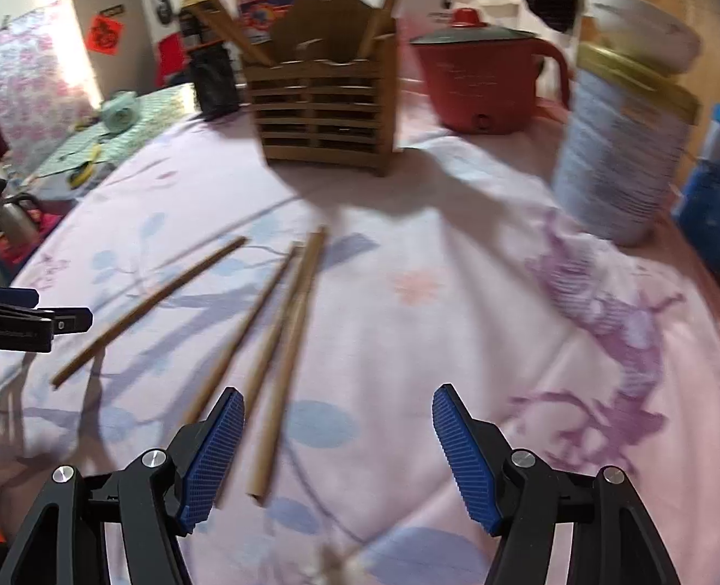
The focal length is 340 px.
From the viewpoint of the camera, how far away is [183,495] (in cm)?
5.9

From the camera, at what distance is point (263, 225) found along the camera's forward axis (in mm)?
276

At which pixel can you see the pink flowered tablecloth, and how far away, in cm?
(447, 305), 21.4 cm

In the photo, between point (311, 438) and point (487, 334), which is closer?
point (311, 438)

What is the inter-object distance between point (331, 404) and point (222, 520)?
88 millimetres

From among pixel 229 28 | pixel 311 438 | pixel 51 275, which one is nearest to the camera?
pixel 311 438

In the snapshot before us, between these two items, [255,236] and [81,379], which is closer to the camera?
[81,379]

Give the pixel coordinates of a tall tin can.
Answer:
(621, 141)

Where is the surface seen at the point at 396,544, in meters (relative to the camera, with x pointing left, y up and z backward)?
(-0.019, -0.118, -0.125)

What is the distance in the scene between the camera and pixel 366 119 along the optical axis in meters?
0.277

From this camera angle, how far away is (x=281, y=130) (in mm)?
311

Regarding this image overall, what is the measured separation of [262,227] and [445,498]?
0.243 meters

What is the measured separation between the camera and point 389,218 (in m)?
0.274

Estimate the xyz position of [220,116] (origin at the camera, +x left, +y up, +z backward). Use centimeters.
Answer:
(23.3, 30.3, -48.1)

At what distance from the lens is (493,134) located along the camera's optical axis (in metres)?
0.365

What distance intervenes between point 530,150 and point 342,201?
9.77 inches

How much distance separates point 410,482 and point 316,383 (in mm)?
76

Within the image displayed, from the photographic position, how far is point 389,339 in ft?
0.658

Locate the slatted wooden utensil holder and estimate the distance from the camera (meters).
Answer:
(328,115), 0.285 meters

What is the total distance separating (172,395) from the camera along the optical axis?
17.7cm

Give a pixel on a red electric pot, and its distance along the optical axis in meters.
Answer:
(479, 86), 0.311 meters
